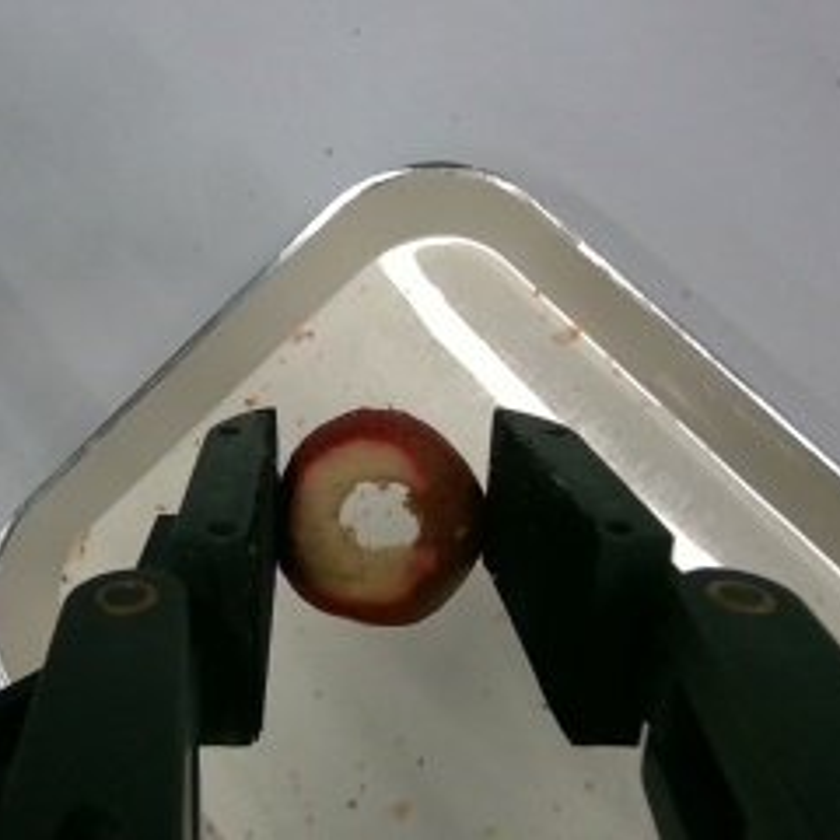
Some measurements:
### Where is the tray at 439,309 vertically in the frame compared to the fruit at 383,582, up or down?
up

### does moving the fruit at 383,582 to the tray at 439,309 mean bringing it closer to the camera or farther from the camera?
farther

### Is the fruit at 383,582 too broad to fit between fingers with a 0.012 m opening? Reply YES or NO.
YES

